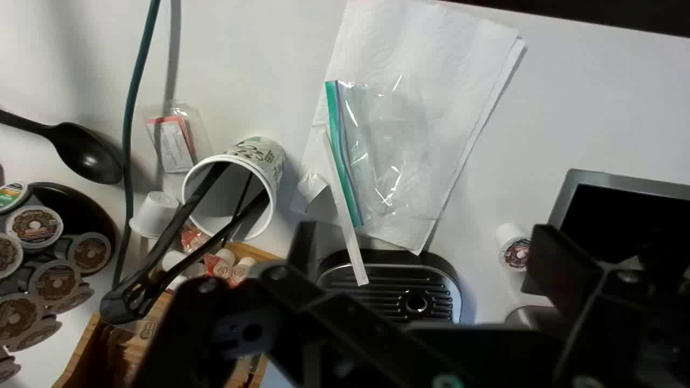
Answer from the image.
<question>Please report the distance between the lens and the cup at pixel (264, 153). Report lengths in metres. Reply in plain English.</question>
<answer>About 0.422 m.</answer>
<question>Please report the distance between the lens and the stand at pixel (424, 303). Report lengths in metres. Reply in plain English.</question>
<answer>About 0.539 m.</answer>
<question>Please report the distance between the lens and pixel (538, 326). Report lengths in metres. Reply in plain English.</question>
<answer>About 0.531 m.</answer>
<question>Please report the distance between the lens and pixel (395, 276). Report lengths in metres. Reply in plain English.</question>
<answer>About 0.520 m.</answer>
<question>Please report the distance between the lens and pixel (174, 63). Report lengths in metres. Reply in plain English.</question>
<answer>About 0.446 m.</answer>
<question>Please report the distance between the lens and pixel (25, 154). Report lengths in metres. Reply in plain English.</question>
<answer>About 0.509 m.</answer>
